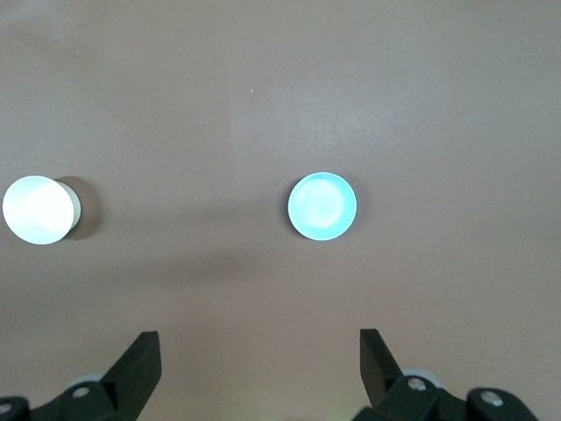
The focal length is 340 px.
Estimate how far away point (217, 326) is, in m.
0.671
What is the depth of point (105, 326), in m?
0.669
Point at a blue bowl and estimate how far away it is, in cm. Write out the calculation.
Pixel: (322, 201)
Opposite edges: (288, 206), (356, 206)
Apparent size = 356 - 288 = 68 px
True size ≈ 12.0 cm
Distance from the camera = focal length * true size / apparent size = 340 * 12.0 / 68 = 60.0 cm
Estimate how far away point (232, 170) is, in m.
0.620
